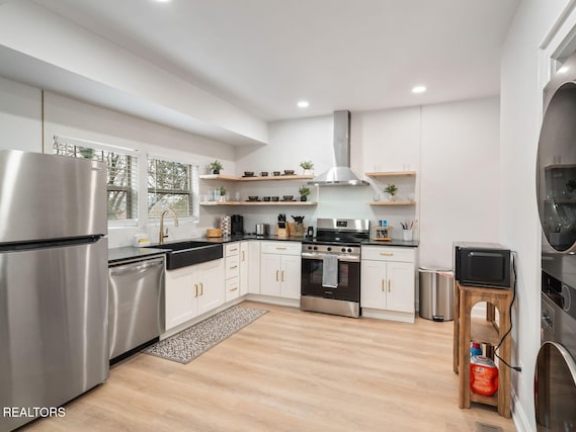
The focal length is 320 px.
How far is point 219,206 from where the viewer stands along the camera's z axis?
16.8ft

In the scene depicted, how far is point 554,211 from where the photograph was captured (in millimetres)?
1300

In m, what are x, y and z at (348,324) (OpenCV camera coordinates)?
(0.73, 1.29, 3.75)

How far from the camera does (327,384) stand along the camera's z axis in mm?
2437

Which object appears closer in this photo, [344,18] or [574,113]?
[574,113]

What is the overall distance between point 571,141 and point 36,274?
111 inches

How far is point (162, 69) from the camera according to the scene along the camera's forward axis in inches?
125

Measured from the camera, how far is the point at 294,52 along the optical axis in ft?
9.30

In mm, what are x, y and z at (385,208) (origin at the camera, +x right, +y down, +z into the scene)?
(1387, -100, 4463)

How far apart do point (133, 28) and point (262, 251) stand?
2.97 metres

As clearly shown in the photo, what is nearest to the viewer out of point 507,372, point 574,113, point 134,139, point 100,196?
point 574,113

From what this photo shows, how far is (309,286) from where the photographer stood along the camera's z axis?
13.7ft

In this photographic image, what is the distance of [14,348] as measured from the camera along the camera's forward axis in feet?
6.30

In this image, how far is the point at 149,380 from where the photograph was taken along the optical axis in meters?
2.52

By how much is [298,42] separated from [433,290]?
319cm

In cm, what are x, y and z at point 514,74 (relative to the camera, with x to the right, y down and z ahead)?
(156, -97, 212)

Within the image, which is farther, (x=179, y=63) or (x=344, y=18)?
(x=179, y=63)

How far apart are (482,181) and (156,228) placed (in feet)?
13.6

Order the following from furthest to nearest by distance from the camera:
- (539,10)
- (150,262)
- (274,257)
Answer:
(274,257), (150,262), (539,10)

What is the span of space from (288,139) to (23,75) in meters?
3.30

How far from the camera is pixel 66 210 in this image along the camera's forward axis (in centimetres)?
217

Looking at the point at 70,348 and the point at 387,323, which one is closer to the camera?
the point at 70,348

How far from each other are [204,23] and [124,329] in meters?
2.60
